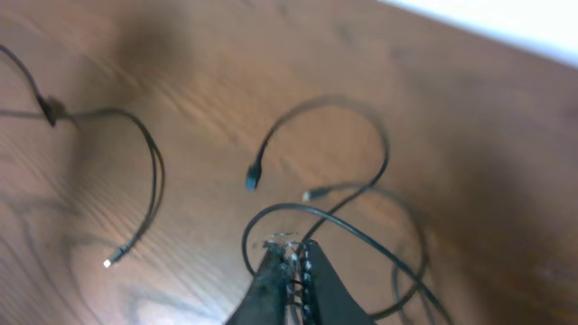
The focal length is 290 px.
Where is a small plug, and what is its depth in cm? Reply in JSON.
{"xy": [254, 172], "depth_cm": 36.8}
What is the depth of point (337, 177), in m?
0.362
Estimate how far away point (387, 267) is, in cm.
31.8
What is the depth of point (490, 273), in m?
0.308
